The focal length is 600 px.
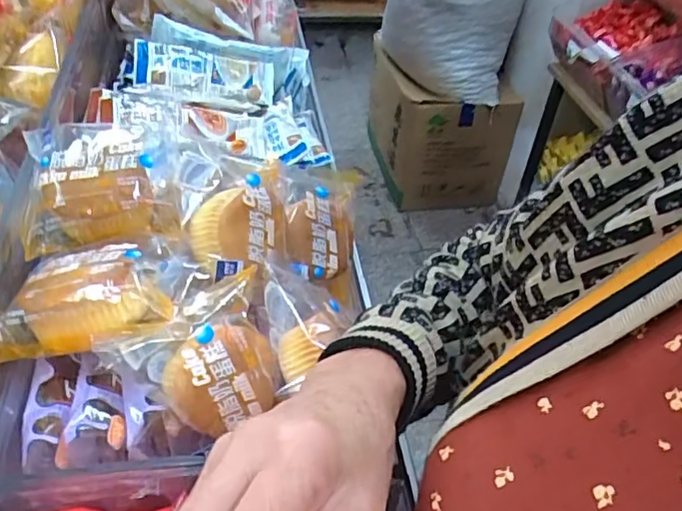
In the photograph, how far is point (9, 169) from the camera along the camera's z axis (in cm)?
49.8

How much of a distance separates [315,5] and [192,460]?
2.633m

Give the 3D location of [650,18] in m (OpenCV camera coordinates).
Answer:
(0.721, -0.553, 1.387)

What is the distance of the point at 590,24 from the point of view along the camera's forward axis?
1449mm

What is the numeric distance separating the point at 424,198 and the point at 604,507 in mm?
1773

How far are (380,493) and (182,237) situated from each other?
0.851 ft

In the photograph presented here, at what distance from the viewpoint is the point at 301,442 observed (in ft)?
0.735

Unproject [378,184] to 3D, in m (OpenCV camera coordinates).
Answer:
(0.133, -0.251, 2.092)

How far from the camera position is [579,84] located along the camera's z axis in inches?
52.26

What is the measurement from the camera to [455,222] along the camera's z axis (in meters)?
1.981

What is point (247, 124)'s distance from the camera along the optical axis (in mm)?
630

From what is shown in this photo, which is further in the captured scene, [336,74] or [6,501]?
[336,74]

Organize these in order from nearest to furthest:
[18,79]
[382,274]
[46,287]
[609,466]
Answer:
1. [609,466]
2. [46,287]
3. [18,79]
4. [382,274]

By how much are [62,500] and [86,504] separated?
1.3 cm

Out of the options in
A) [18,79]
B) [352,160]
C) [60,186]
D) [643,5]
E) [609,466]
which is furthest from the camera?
[352,160]

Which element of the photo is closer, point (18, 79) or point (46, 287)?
point (46, 287)

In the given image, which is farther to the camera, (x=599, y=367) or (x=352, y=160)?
(x=352, y=160)

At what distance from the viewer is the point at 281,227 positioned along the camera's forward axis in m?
0.455

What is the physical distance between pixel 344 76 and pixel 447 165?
46.95 inches

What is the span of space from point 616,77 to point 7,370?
1249mm

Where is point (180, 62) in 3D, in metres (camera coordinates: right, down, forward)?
(-0.183, -0.221, 0.680)

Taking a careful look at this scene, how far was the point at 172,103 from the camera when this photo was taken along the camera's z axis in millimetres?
618

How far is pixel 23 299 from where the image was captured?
37.3 centimetres
